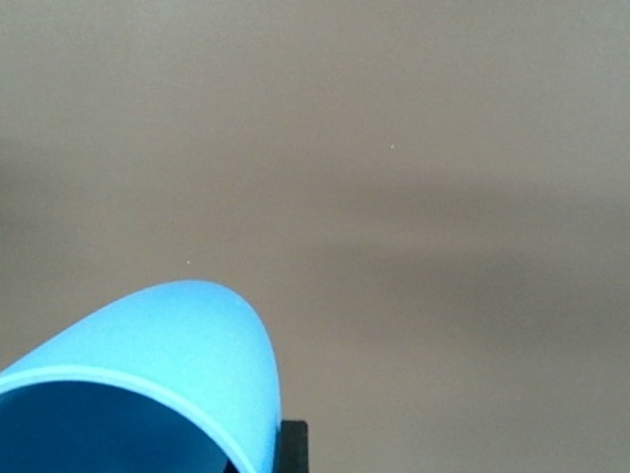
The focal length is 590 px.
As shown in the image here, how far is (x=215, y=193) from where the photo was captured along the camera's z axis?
0.51 metres

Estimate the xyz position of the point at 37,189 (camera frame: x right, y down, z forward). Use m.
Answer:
(-0.237, -0.040, 0.503)

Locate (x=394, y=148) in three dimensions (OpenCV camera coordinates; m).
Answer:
(0.066, -0.073, 0.495)

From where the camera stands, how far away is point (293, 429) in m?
0.15

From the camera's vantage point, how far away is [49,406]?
16.5 cm

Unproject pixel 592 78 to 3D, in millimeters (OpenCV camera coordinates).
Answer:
(227, -129, 479)

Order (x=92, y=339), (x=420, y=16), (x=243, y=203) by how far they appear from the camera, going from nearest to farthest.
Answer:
(x=92, y=339) < (x=420, y=16) < (x=243, y=203)

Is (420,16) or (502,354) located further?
(502,354)

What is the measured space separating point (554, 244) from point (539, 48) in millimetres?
169

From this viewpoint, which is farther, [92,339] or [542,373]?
[542,373]

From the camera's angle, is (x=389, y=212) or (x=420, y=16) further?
(x=389, y=212)

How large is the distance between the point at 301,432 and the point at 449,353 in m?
0.43

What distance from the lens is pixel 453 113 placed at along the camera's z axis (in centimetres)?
48.7

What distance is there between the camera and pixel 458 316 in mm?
542

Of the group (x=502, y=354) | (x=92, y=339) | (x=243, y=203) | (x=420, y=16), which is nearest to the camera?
(x=92, y=339)

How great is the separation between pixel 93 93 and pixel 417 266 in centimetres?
31.0

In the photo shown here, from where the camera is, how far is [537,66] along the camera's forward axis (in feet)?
1.56

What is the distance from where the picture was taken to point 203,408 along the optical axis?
115 millimetres

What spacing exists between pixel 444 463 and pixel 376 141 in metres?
0.33

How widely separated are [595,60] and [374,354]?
0.32 meters

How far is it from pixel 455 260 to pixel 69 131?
0.35 meters

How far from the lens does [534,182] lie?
50.5 cm

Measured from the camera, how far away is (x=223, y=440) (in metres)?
0.11
